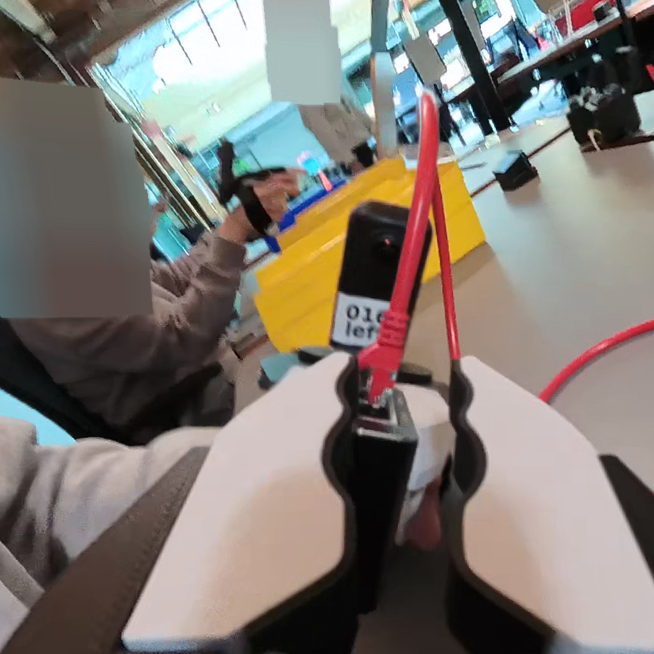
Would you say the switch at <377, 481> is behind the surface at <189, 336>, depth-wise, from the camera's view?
No

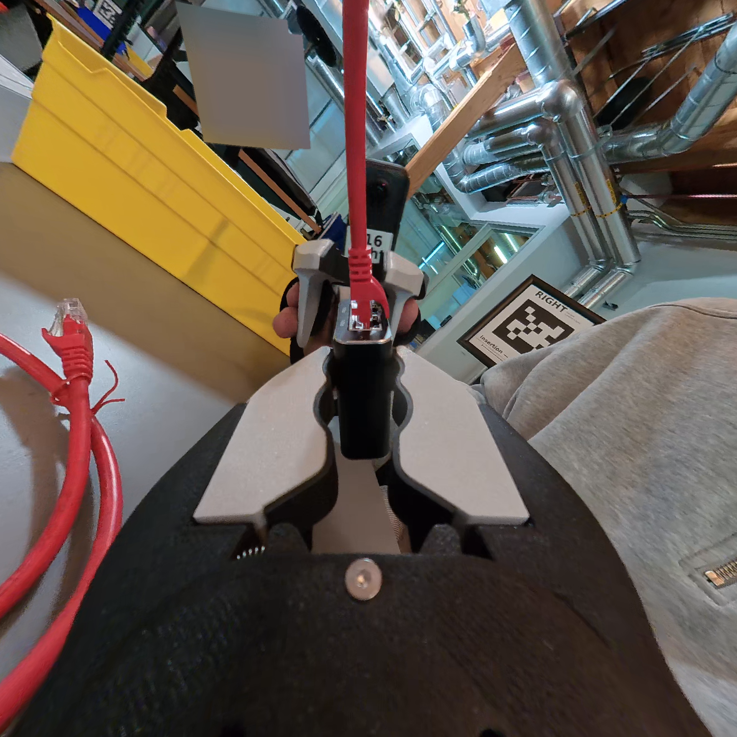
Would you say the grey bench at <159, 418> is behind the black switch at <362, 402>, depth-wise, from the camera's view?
Yes

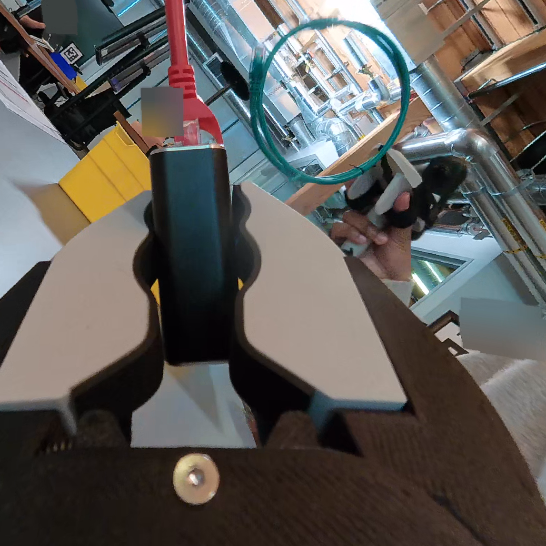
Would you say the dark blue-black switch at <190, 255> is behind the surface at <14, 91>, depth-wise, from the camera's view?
No

